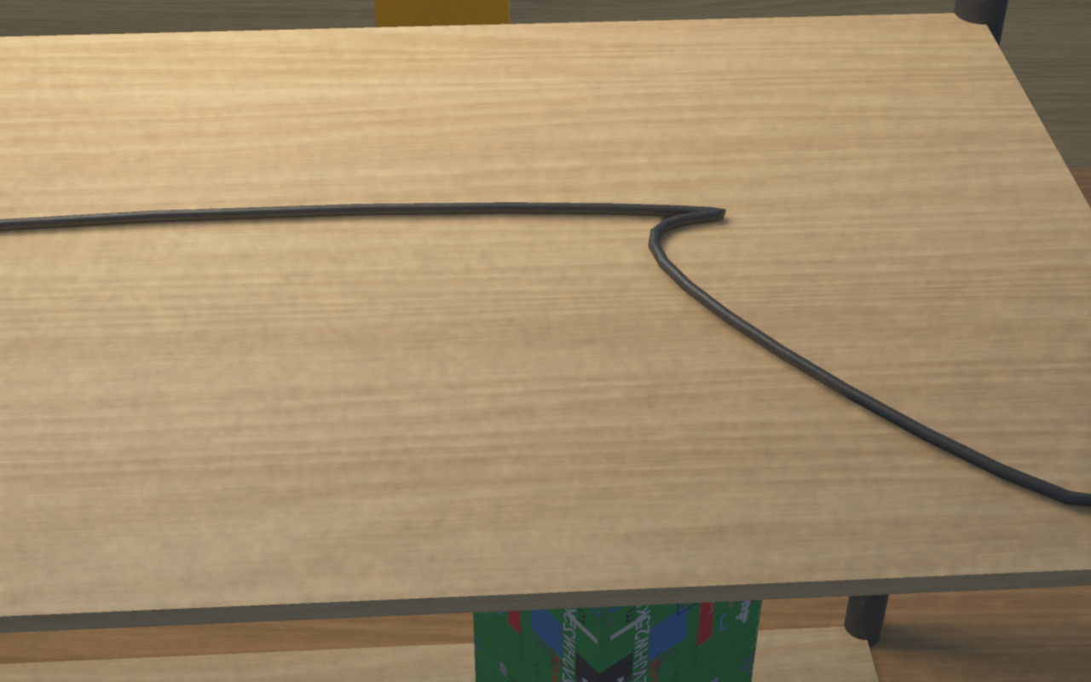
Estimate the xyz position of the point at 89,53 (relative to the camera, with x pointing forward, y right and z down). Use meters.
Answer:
(0.507, -0.141, -0.089)

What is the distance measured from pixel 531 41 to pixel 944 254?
156 mm

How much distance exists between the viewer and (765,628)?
0.722m

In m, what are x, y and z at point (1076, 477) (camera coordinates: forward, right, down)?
(0.362, 0.117, 0.030)

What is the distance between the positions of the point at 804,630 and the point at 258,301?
38.2 cm

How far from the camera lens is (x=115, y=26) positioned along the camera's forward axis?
8.822 ft

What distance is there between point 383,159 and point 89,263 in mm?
87

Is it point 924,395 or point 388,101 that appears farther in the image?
point 388,101

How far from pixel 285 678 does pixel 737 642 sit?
215mm

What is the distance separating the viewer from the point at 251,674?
694mm

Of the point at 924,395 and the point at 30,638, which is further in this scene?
the point at 30,638

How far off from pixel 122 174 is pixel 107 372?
0.283ft

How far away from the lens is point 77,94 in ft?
1.599

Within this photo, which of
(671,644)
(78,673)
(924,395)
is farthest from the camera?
(78,673)

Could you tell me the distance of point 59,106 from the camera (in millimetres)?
482

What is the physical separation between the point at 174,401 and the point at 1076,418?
0.682ft

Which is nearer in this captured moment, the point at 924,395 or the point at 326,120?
the point at 924,395

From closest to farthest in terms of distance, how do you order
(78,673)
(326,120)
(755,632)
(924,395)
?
(924,395)
(326,120)
(755,632)
(78,673)

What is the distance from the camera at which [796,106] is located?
1.589 feet

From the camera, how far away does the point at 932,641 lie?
0.717m

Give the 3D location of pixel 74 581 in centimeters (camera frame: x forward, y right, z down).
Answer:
(33.6, -9.6, 4.9)

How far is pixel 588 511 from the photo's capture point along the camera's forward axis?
352mm

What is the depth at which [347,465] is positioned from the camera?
36.3cm
